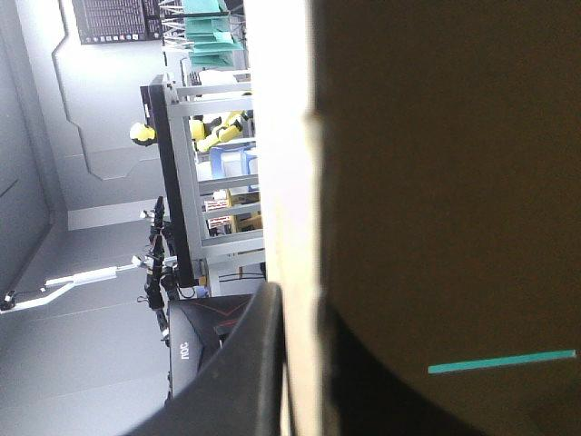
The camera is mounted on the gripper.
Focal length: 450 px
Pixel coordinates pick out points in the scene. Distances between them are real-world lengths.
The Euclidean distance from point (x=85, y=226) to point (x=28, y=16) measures 2.05m.
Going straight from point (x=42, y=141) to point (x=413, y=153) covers 5.06m.
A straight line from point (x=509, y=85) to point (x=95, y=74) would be 4.86m long.
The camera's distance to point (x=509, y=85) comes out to 0.09m.
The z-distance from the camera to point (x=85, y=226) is 4.73m.
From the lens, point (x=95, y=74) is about 4.41m away.
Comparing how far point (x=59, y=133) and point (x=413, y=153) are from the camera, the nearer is point (x=413, y=153).
